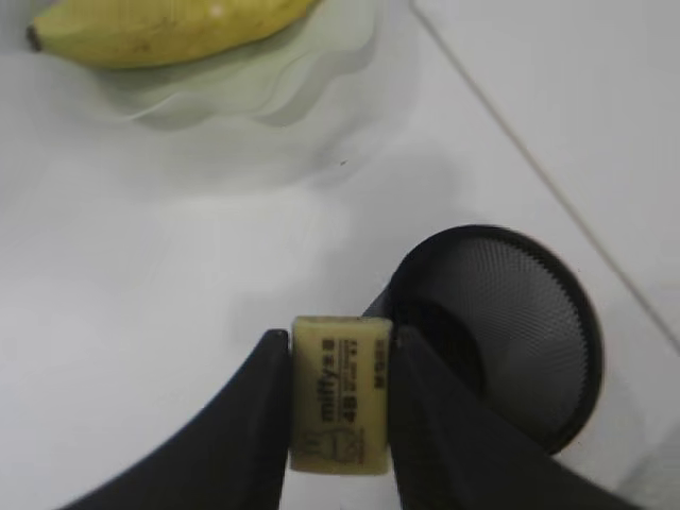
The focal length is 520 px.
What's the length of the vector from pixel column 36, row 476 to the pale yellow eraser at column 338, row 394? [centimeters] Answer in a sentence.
The distance is about 19.7 cm.
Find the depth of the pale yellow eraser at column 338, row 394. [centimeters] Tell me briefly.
Looks like 11.1 cm.
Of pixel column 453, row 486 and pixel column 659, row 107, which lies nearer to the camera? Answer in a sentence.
It looks like pixel column 453, row 486 is nearer.
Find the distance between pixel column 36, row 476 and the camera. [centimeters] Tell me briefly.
Depth: 23.3 cm.
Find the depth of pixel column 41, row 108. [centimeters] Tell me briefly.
Roughly 30.5 cm.
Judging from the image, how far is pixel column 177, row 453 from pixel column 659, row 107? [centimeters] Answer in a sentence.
I get 42.3 cm.
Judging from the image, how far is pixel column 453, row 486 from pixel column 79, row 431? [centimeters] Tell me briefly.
Somewhere around 23.3 cm.
